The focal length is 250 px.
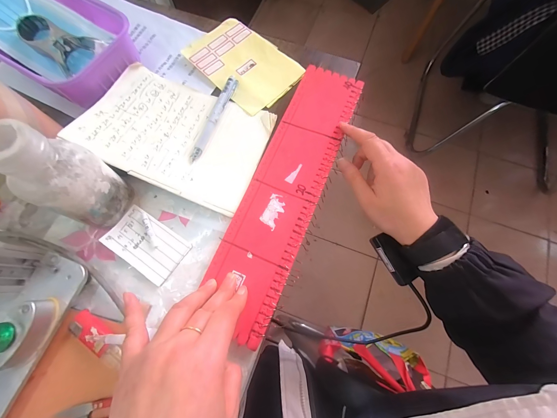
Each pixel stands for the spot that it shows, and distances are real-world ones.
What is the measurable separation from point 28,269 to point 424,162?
3.771 ft

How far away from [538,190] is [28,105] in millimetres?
1498

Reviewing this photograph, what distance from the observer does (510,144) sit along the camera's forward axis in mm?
1313

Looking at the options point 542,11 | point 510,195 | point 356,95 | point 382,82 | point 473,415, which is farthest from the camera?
point 382,82

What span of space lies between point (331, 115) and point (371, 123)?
89.8 cm

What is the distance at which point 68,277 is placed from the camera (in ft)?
0.818

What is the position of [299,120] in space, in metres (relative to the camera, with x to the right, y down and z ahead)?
(0.027, -0.113, 0.316)

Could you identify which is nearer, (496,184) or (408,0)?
(496,184)

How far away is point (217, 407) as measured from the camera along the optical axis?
0.548 feet

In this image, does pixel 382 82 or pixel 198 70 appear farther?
pixel 382 82

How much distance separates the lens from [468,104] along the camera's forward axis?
105.5cm

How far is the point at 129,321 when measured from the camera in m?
0.210

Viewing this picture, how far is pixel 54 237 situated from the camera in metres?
0.286

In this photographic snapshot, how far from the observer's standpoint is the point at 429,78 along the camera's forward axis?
1113mm

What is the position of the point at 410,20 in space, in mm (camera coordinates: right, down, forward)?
(629, -902, 1178)

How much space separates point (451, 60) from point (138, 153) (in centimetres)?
103.0

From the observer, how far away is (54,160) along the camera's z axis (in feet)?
0.679

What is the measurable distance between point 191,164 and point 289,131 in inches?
5.01

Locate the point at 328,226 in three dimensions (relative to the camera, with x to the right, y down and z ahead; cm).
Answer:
(19.9, 7.1, 98.0)

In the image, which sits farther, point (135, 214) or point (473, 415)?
point (135, 214)

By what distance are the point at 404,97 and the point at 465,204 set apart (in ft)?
1.815

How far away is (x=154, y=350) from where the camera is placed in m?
0.179

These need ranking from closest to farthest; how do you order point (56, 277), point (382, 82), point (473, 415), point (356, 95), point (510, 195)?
1. point (473, 415)
2. point (56, 277)
3. point (356, 95)
4. point (510, 195)
5. point (382, 82)
